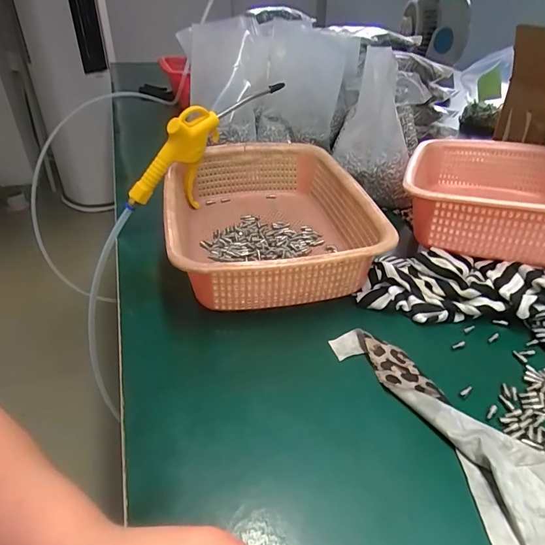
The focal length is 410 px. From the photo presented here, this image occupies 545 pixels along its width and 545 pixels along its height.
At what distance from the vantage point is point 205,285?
0.372 meters

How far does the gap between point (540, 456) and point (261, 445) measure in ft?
0.631

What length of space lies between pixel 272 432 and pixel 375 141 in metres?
0.397

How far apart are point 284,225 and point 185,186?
0.139m

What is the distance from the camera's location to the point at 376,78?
19.15 inches

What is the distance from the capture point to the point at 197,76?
718mm

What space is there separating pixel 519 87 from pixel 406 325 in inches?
19.64

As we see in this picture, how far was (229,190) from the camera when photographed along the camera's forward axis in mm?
590

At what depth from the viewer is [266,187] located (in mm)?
597

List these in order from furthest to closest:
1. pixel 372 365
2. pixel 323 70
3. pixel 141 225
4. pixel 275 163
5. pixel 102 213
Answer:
pixel 102 213 → pixel 323 70 → pixel 275 163 → pixel 141 225 → pixel 372 365

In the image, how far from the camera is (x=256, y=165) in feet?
1.898

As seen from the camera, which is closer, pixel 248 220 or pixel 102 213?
pixel 248 220

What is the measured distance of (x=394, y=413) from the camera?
1.022 ft

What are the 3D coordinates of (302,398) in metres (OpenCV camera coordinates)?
(0.024, 0.101, 0.325)

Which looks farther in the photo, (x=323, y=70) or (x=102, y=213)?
(x=102, y=213)

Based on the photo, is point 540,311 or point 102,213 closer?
point 540,311

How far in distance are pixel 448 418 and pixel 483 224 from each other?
0.670 ft

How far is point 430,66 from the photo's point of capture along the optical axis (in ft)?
2.535

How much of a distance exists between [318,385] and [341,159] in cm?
35.4

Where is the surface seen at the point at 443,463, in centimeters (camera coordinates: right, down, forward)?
(11.6, 13.0, 27.7)

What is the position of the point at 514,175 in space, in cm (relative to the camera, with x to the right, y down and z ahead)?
(36.2, -14.5, 61.0)

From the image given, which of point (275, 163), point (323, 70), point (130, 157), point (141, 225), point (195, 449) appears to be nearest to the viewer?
point (195, 449)

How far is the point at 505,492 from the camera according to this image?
0.252m
